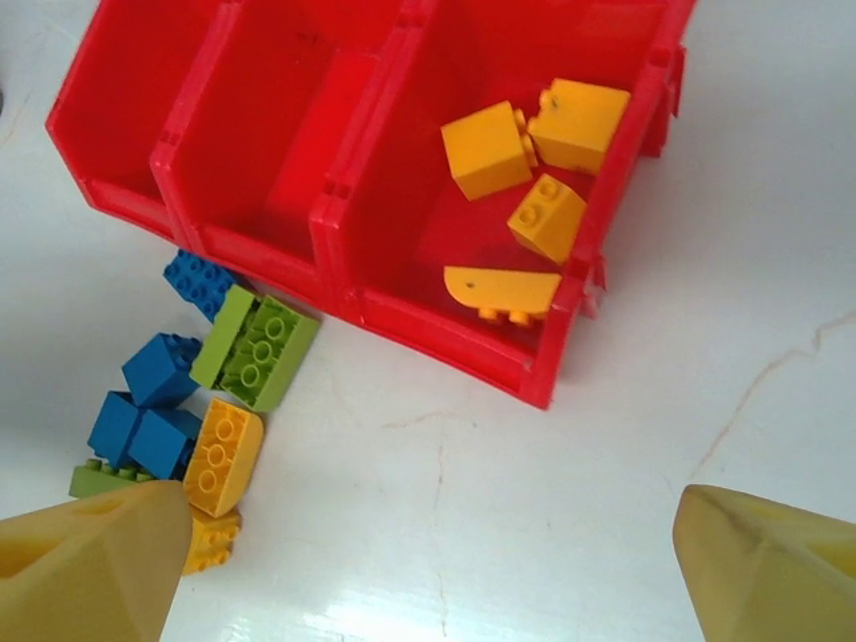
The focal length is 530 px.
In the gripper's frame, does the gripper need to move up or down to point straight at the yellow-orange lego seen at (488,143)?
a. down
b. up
b

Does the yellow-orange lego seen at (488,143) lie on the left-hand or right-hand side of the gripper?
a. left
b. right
b

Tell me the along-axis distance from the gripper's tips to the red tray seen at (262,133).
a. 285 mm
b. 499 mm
a

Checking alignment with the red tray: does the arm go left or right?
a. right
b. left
b

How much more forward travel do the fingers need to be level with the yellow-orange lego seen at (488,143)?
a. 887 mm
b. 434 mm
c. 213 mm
c

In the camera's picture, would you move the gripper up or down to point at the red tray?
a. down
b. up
b

